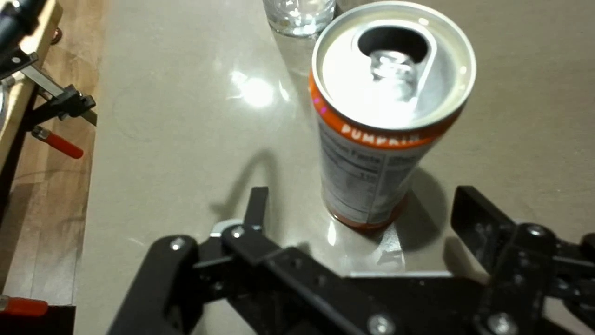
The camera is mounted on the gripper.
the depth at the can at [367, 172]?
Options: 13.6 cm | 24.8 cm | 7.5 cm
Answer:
13.6 cm
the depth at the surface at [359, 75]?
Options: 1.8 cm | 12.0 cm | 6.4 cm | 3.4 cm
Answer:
12.0 cm
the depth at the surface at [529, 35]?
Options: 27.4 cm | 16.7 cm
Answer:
27.4 cm
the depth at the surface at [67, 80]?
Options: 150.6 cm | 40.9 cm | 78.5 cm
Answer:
150.6 cm
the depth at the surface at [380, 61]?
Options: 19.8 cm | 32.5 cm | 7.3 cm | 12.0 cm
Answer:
12.0 cm
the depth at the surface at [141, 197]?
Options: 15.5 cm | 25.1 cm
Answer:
25.1 cm
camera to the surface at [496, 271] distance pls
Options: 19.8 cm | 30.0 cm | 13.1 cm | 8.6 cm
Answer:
8.6 cm
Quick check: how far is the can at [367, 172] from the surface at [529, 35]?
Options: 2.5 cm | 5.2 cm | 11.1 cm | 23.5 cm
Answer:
23.5 cm
